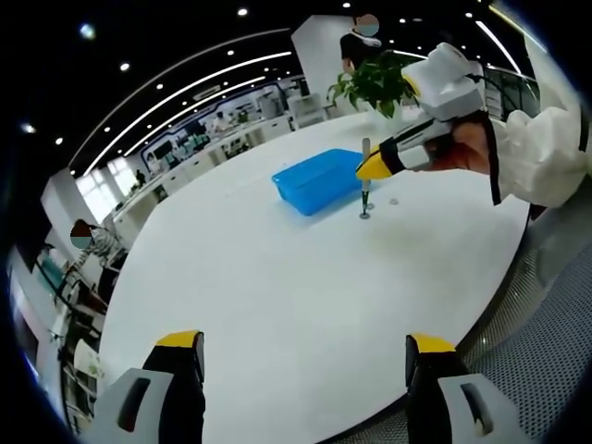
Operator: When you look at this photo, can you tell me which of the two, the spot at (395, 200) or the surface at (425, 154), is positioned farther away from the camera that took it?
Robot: the spot at (395, 200)
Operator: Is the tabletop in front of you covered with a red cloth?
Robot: No, the tabletop is bare and white.
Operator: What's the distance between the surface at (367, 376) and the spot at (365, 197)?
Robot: about 22.1 cm
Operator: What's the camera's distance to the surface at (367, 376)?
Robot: about 13.4 cm
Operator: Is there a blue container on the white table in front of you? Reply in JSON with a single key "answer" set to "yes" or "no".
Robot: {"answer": "yes"}
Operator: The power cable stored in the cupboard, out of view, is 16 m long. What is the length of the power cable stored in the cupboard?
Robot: The power cable in the cupboard is 16 m long.
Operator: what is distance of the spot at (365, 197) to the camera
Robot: about 26.2 cm
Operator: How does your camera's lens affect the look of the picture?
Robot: The wide-angle lens bends straight lines into curves and darkens the corners of the picture.
